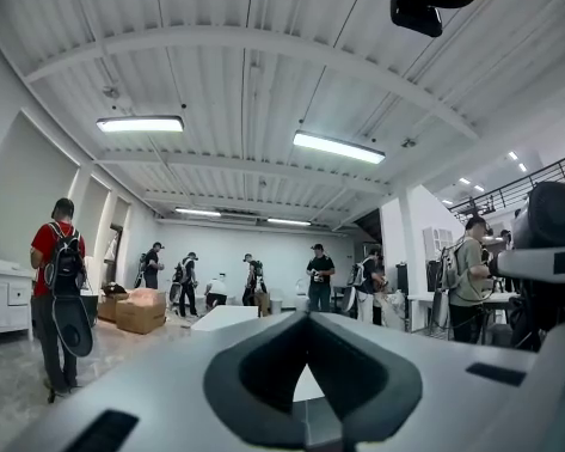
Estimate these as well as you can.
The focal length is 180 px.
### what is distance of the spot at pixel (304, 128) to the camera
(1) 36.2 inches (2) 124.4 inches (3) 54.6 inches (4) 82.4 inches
4

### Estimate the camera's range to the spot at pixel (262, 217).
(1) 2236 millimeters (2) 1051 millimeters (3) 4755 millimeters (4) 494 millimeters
3

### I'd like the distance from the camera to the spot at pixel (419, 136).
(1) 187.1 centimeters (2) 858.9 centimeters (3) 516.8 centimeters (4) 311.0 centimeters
1

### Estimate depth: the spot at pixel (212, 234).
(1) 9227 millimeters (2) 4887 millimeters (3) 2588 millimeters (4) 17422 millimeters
2

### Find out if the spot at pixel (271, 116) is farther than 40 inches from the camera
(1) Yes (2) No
1

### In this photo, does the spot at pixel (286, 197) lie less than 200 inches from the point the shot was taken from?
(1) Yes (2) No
1

